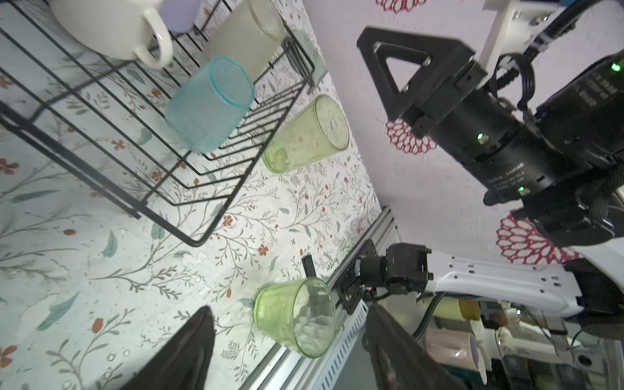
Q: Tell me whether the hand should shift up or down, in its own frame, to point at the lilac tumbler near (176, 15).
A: up
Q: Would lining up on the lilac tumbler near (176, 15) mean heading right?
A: no
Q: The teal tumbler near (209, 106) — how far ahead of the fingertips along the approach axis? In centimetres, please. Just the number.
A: 17.7
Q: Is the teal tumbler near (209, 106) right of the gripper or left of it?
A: left
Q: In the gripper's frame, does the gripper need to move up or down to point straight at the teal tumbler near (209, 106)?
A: up
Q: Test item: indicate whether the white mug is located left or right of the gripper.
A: left
